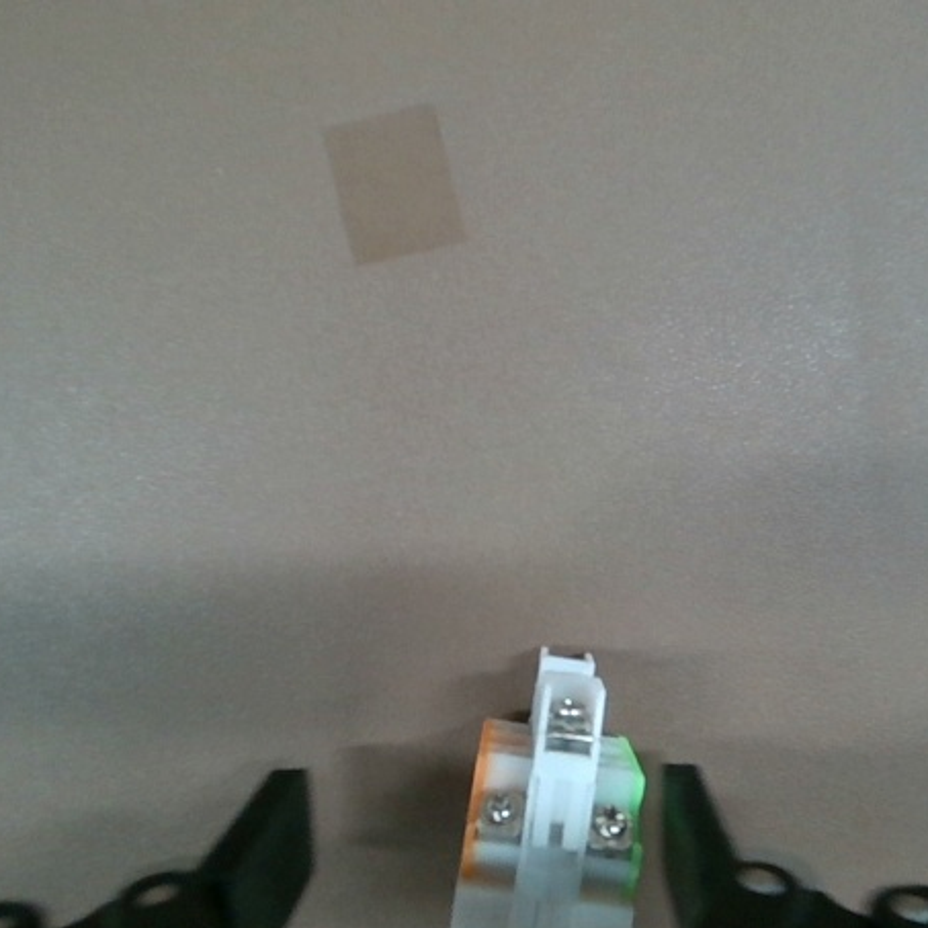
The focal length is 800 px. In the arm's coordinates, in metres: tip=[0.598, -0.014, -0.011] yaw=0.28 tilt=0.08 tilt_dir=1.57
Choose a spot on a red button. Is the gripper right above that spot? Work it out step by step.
Red button: at (550, 861)
Spot straight below the gripper: (487, 800)
Error right in the picture ≈ 0.012 m
Error up in the picture ≈ 0.001 m
Picture right, in the arm's axes = (cos(yaw), sin(yaw)) = (cos(0.28), sin(0.28)) = (0.961, 0.276)
Picture up, in the arm's axes = (-sin(yaw), cos(yaw)) = (-0.276, 0.961)
Move = error right × picture right + error up × picture up = 0.012 × (0.961, 0.276) + 0.001 × (-0.276, 0.961) = (0.011, 0.004) m
New position = tip + move = (0.598, -0.014) + (0.011, 0.004) = (0.609, -0.010) m
Distance to move = √(0.011² + 0.004²) = 0.012 m
Lined up (within 0.02 m)? 0.012 < 0.02, so yes
